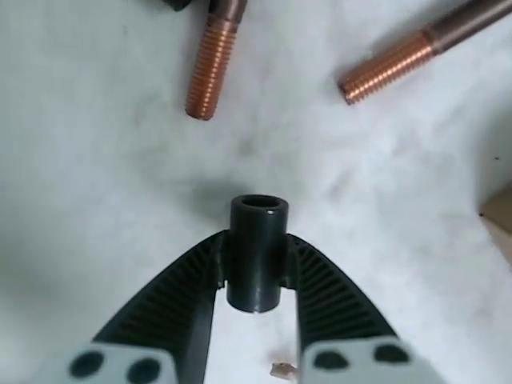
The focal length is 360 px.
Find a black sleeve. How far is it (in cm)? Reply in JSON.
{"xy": [258, 212], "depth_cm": 11.5}
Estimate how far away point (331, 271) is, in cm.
11.0
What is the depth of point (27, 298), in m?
0.15
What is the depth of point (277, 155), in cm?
13.0
